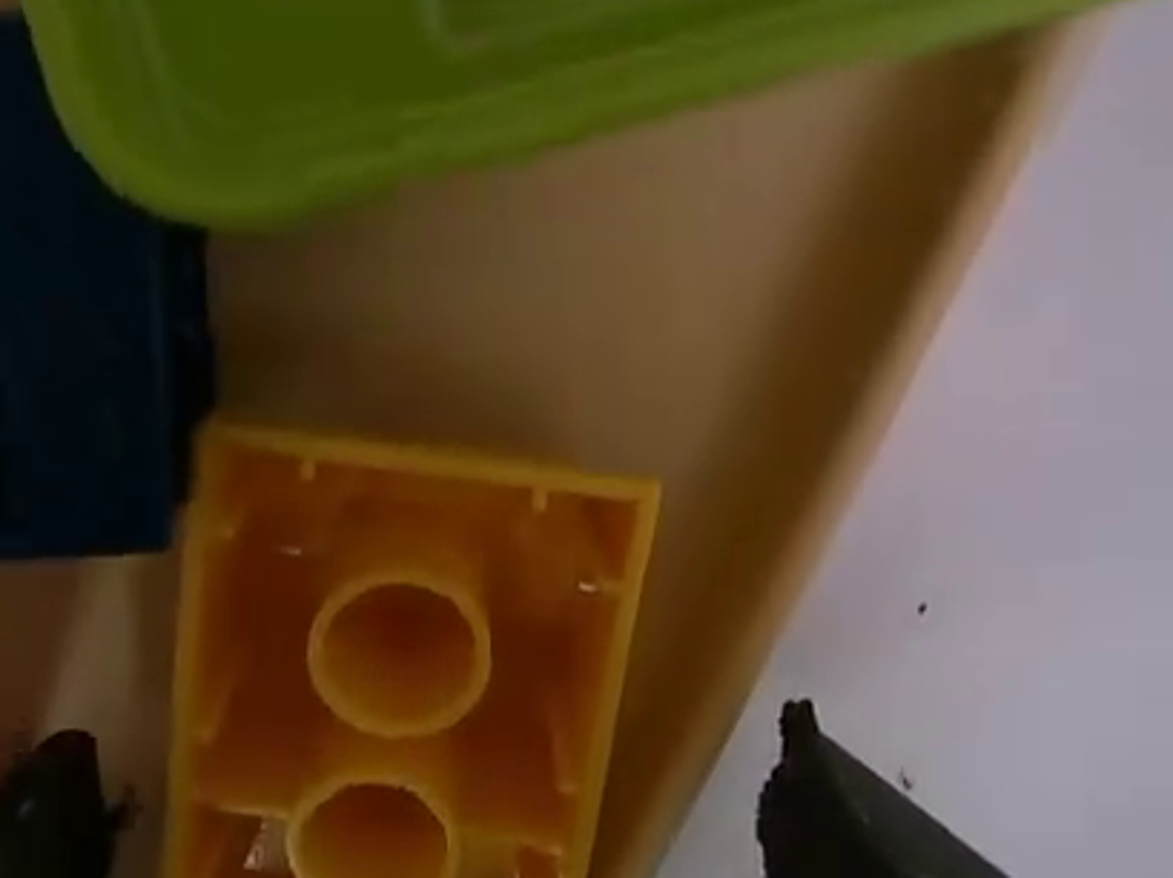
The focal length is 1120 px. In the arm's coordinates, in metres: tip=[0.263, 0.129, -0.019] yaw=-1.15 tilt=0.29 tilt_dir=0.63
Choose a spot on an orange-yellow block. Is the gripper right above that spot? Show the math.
Orange-yellow block: at (405, 684)
Going straight down, the gripper lands at: (428, 798)
Offset right in the picture: about 0.000 m
Offset up in the picture: about 0.017 m
Picture right, in the arm's axes = (cos(yaw), sin(yaw)) = (cos(-1.15), sin(-1.15)) = (0.408, -0.913)
Picture up, in the arm's axes = (-sin(yaw), cos(yaw)) = (0.913, 0.408)
Move = offset right * picture right + offset up * picture up = 0.000 * (0.408, -0.913) + 0.017 * (0.913, 0.408) = (0.016, 0.007) m
Target = tip + move = (0.263, 0.129) + (0.016, 0.007) = (0.279, 0.136) m
Distance to move = sqrt(0.016^2 + 0.007^2) = 0.017 m
Lined up (within 0.02 m)? 0.017 < 0.02, so yes
